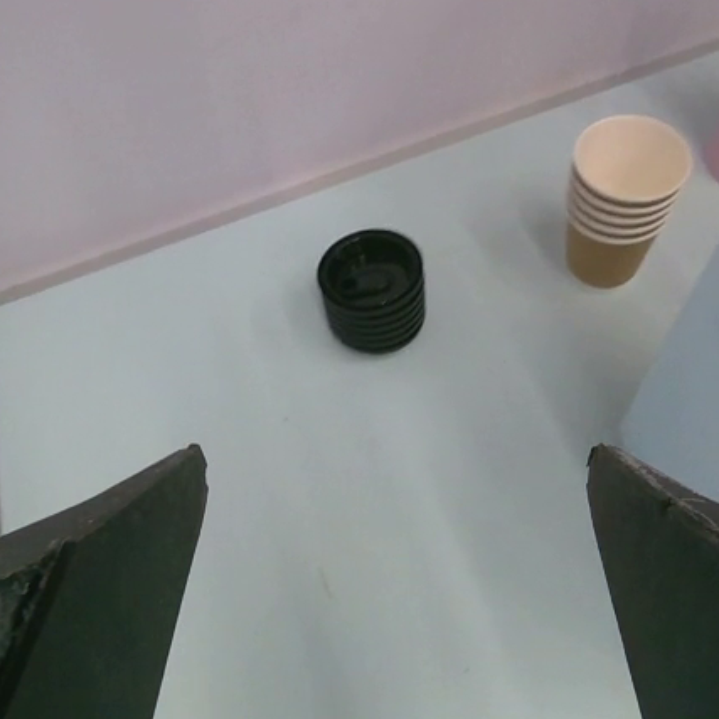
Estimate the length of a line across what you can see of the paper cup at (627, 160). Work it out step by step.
Actual size ~ 8.7 cm
Edge pixels: (575, 151), (690, 171)
Size in the image = sqrt((690 - 575)**2 + (171 - 151)**2) = 117 px
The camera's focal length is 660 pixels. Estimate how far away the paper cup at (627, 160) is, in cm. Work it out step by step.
Distance = focal length * actual size / size in the image = 660 * 8.7 / 117 = 49.1 cm
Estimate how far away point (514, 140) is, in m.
0.706
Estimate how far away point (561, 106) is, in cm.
72.3
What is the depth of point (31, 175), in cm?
58.8
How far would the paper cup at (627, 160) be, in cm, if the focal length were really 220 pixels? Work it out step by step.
Distance = focal length * actual size / size in the image = 220 * 8.7 / 117 = 16.4 cm
